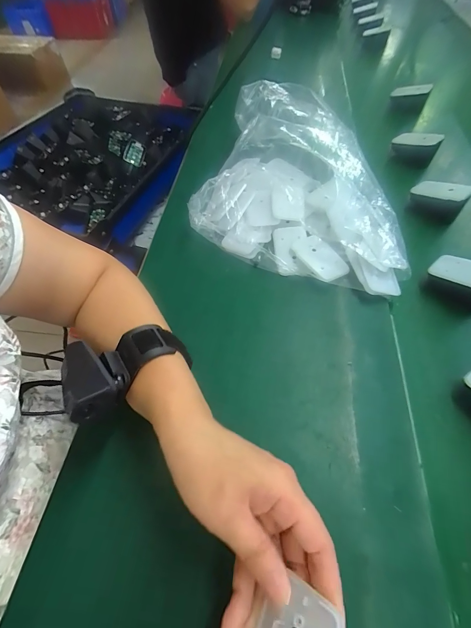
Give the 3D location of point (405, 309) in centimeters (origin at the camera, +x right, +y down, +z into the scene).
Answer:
(19.4, -0.5, 34.9)

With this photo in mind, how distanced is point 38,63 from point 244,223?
7.806 feet

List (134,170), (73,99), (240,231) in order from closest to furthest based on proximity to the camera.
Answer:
(240,231) < (134,170) < (73,99)

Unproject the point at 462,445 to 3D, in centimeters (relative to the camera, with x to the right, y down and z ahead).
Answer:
(20.2, 11.7, 27.3)

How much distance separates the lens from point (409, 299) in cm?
35.3

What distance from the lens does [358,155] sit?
1.189 ft

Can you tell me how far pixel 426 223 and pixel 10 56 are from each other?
252.0 cm

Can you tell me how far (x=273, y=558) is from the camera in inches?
6.76

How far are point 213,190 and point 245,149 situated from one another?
0.084 m

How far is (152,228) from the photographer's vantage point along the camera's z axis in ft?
2.516

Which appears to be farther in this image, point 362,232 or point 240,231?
point 240,231

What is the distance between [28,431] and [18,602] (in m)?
0.126

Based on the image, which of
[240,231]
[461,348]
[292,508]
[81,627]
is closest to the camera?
[292,508]

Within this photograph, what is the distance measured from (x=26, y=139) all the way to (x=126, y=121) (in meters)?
0.247

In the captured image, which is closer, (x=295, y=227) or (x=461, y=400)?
(x=461, y=400)

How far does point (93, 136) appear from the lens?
2.655ft

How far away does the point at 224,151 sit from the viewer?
0.564 m

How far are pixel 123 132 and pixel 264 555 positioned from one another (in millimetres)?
939

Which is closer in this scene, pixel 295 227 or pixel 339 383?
pixel 339 383

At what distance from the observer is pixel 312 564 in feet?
0.563

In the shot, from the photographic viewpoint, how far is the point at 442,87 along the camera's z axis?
92.5 centimetres

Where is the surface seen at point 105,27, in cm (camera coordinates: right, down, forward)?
(-88.2, -195.0, 208.7)

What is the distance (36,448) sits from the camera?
0.283 metres
